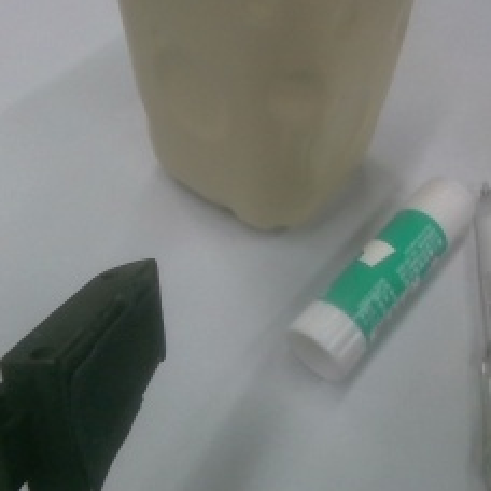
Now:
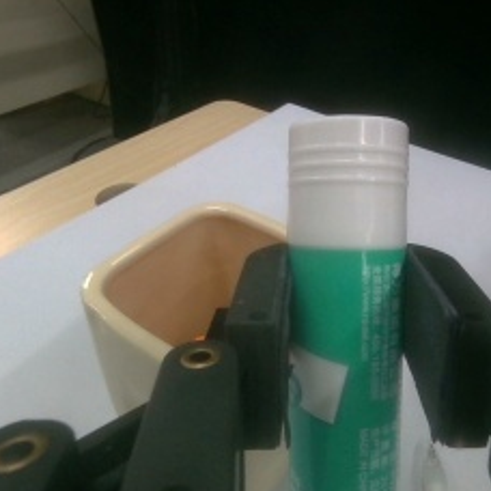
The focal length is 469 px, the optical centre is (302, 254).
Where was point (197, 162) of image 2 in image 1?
out of view
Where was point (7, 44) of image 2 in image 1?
out of view
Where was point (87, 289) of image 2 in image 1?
out of view
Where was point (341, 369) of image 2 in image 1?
moved
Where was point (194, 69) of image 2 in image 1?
out of view
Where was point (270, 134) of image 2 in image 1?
out of view
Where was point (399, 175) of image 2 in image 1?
moved
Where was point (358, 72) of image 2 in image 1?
out of view
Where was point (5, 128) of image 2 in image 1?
out of view
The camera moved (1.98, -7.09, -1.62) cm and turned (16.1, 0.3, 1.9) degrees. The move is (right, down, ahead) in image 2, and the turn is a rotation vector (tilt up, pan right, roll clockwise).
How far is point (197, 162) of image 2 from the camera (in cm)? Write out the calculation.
In image 1: out of view, so can't triangulate
Estimated depth ≈ 45.2 cm
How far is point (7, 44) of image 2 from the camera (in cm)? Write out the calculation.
In image 1: out of view, so can't triangulate
Estimated depth ≈ 138.4 cm
